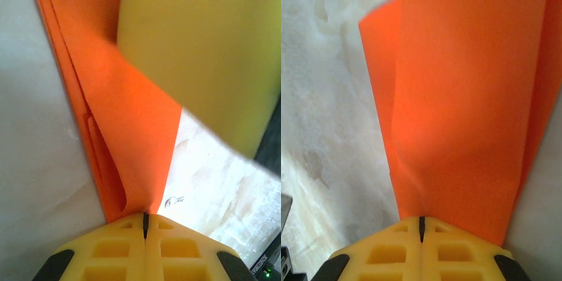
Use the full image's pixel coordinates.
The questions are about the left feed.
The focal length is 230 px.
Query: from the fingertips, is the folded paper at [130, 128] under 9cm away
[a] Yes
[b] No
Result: a
